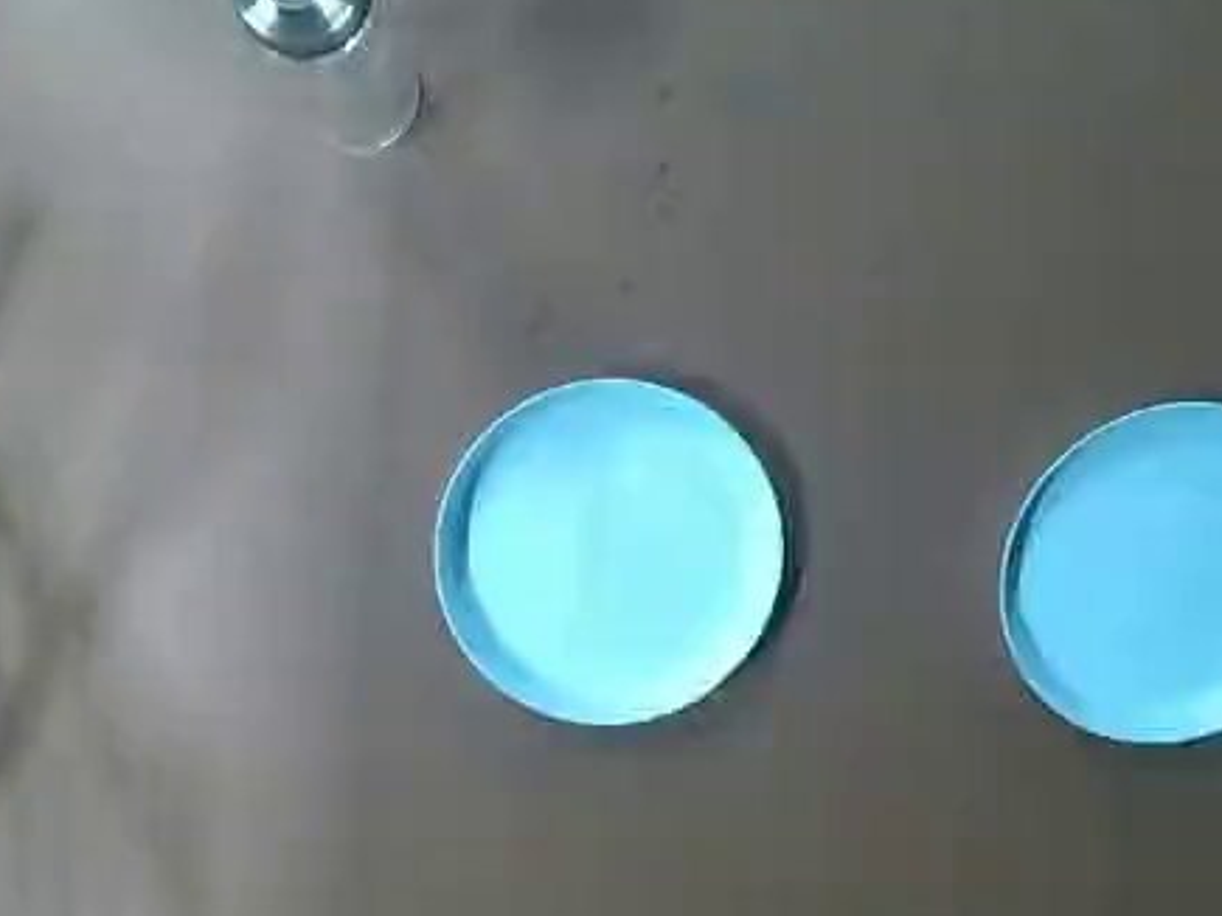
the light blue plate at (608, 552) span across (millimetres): 185
